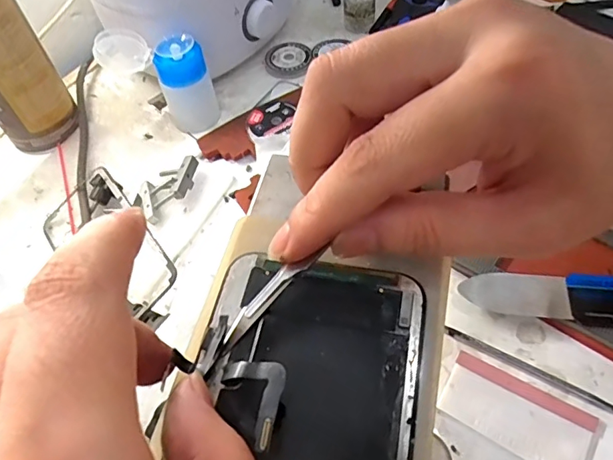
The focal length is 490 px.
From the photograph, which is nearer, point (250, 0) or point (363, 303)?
point (363, 303)

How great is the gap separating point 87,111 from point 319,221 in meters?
0.395

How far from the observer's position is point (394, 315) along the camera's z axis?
15.6cm

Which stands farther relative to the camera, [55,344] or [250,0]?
[250,0]

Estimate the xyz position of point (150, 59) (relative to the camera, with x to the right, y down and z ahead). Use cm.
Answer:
(-12.7, -13.9, 39.9)

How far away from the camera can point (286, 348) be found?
0.155m

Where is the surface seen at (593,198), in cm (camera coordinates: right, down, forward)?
(8.2, -0.9, 14.0)

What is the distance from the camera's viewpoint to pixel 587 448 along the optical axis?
0.880 ft

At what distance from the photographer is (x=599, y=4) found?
0.479 meters

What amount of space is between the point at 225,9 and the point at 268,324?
0.345 meters

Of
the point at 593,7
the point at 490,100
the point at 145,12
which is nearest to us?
the point at 490,100

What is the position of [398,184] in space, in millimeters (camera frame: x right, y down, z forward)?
(26, -13, 137)

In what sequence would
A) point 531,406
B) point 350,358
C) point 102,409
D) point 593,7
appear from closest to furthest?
point 102,409
point 350,358
point 531,406
point 593,7

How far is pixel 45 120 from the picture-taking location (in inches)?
16.52

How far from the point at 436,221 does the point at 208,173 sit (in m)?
0.280

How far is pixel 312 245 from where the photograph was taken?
0.505 feet

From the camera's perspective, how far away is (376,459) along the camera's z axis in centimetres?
13.6

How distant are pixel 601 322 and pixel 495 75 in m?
0.238

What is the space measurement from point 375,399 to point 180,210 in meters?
0.272

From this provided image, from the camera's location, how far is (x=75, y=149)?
426 millimetres

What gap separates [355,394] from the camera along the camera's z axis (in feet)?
0.478

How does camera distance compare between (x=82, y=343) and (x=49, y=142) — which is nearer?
(x=82, y=343)

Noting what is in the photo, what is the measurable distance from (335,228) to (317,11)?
1.495 ft
